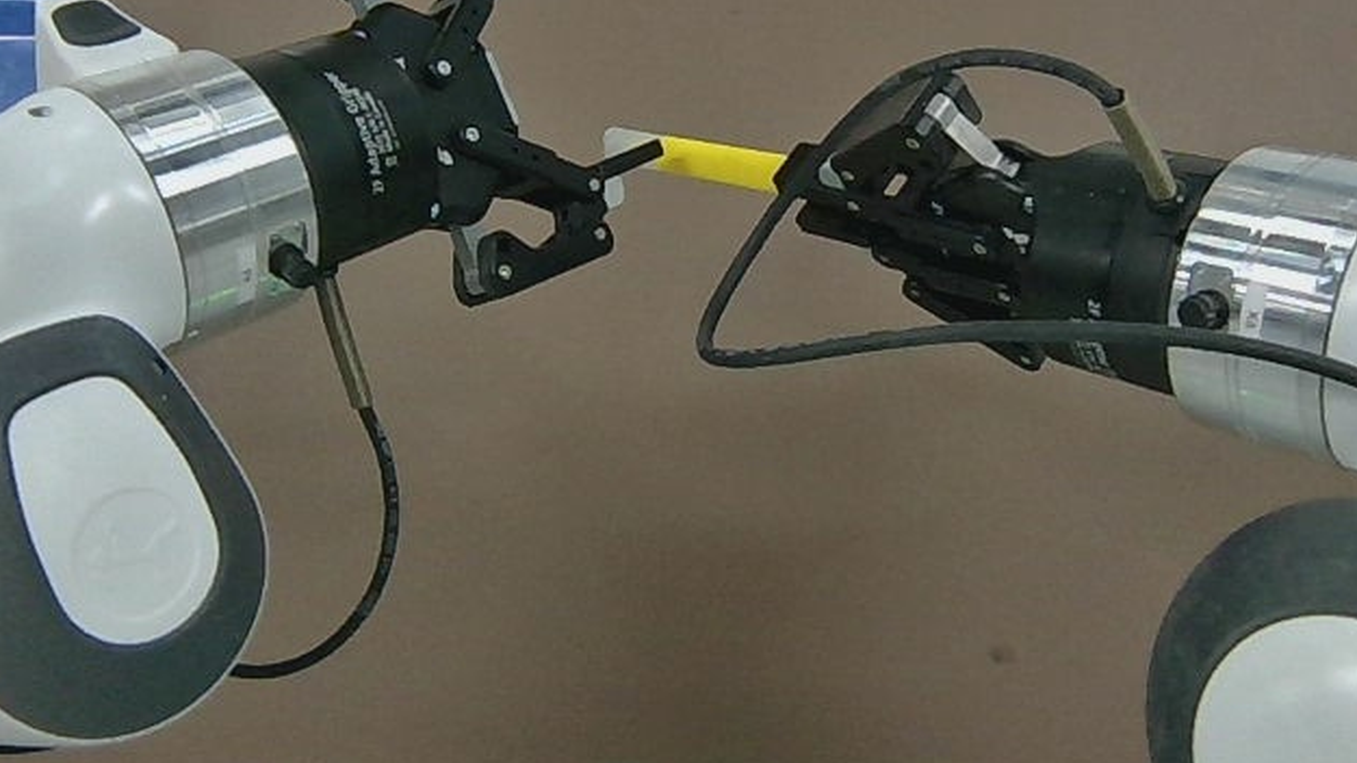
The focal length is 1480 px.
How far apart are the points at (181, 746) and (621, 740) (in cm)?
24.6
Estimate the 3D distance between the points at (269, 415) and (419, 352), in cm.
9.2
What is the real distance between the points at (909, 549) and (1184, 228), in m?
0.464
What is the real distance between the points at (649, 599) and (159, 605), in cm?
48.2
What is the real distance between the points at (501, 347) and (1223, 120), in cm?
45.3
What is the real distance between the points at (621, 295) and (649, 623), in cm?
18.9
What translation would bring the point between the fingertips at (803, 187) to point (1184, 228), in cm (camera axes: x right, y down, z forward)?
10.5, 1.7, -15.2
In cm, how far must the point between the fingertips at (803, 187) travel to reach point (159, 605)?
28.5
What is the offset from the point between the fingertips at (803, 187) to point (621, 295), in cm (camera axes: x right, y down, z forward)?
-9.6, 5.4, 29.2
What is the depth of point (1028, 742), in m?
0.844
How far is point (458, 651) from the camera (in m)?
0.848
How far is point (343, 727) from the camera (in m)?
0.839
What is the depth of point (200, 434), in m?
0.414
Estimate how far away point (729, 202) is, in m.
0.887
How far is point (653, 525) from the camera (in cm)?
85.6
